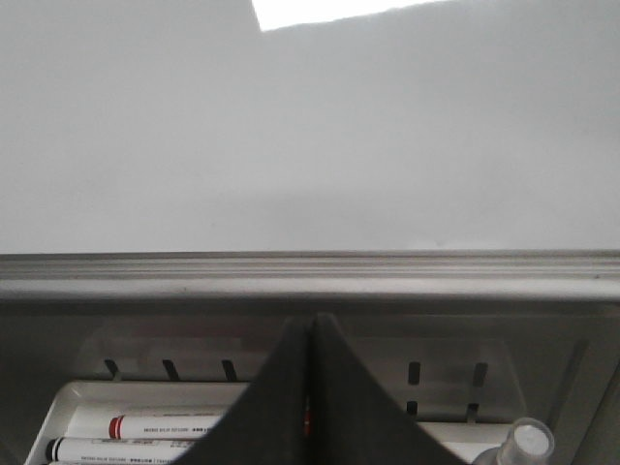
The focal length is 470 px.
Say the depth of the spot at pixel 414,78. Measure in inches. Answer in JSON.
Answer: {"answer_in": 7.6}
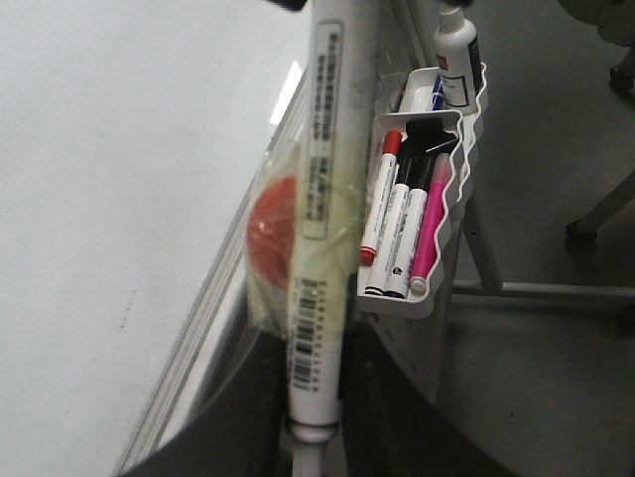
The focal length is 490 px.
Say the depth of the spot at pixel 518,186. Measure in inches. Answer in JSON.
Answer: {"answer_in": 48.8}
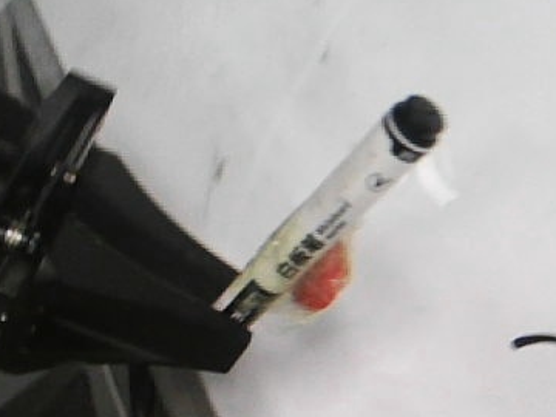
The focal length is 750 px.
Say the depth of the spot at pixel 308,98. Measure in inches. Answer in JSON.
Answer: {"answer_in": 13.9}
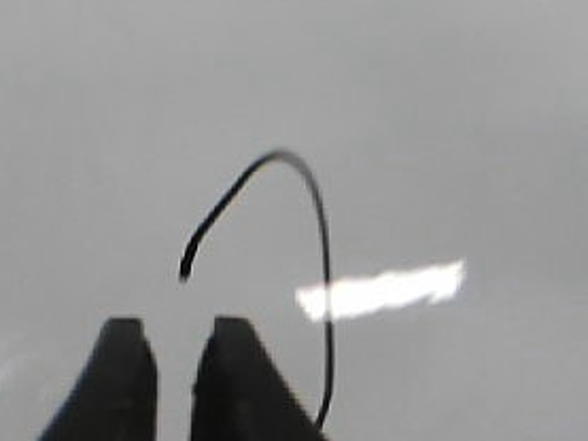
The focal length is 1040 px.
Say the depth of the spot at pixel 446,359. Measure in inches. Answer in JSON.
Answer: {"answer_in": 14.1}
